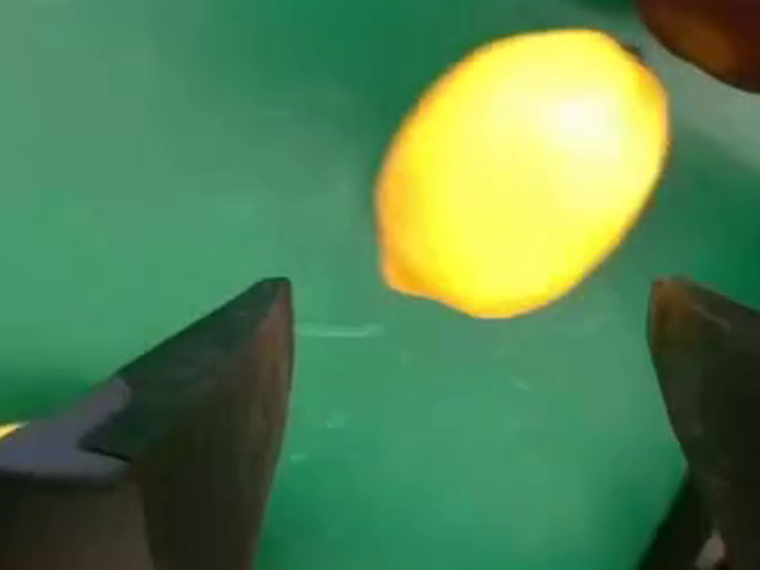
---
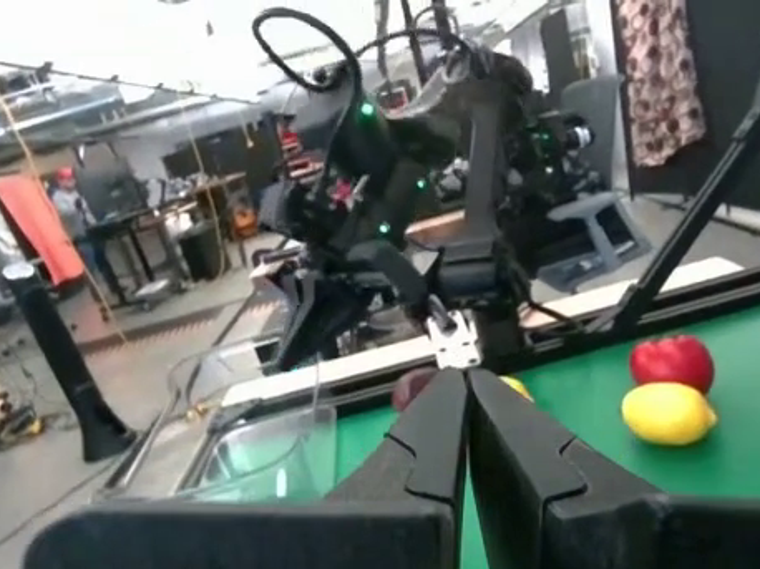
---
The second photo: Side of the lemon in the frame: right.
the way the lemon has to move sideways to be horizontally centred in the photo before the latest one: left.
